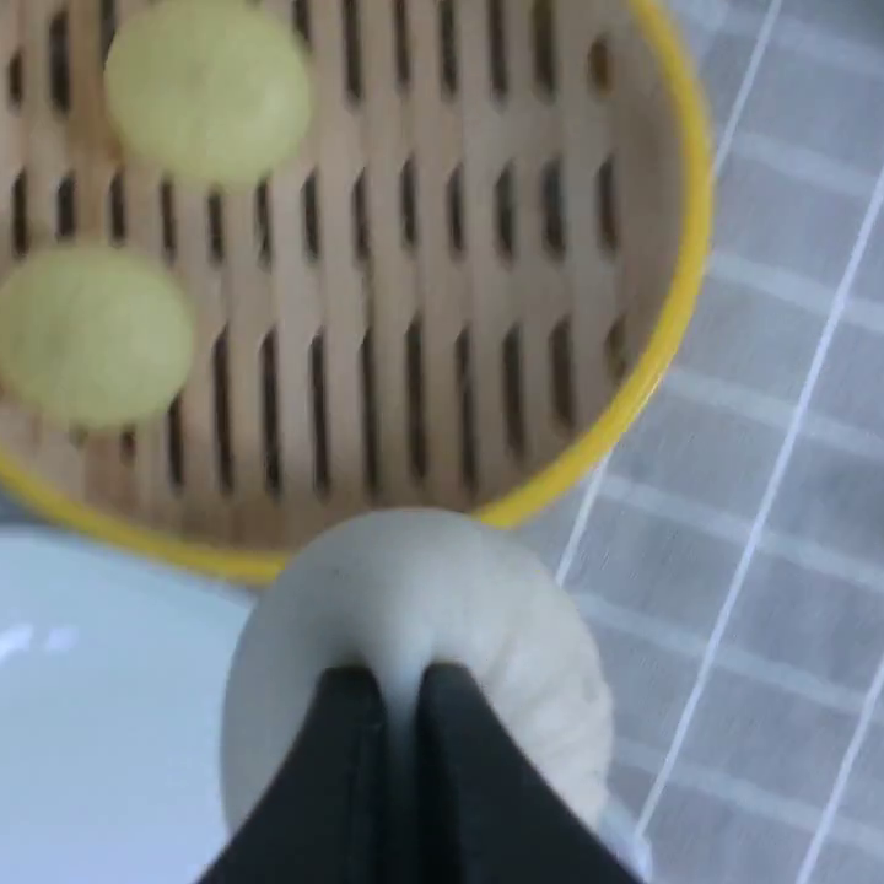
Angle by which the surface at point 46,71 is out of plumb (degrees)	60 degrees
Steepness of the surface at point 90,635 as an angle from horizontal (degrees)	13 degrees
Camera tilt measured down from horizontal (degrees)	86 degrees
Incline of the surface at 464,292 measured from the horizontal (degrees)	6 degrees
